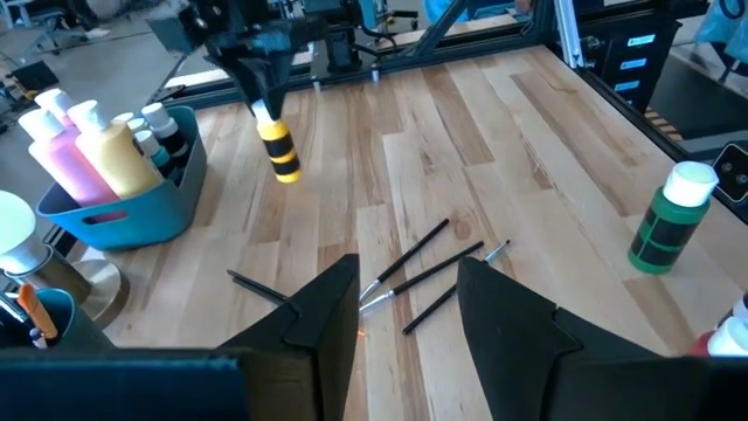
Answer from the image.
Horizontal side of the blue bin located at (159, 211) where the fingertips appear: right
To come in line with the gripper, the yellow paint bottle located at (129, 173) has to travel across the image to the right.
